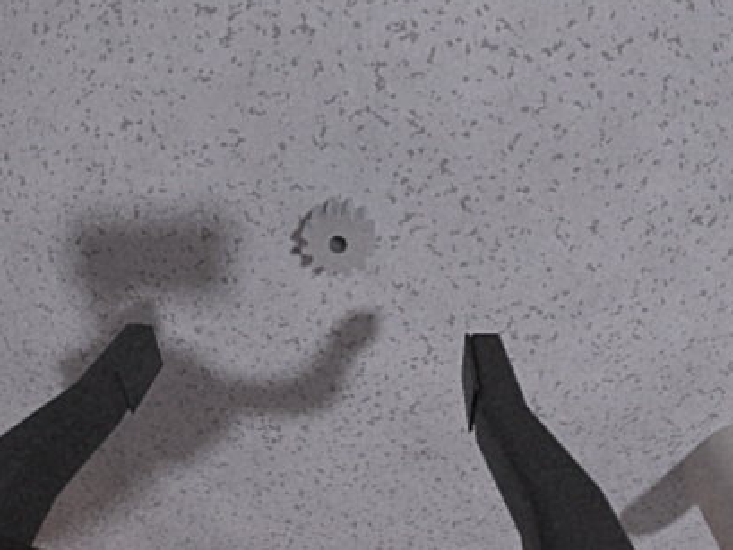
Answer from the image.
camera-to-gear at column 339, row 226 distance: 16.1 centimeters.
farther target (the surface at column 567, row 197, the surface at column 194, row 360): The surface at column 194, row 360.
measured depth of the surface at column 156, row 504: 25.3 centimeters.
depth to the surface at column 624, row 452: 22.6 centimeters.
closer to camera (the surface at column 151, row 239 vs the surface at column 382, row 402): The surface at column 151, row 239.
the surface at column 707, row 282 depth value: 18.1 centimeters.
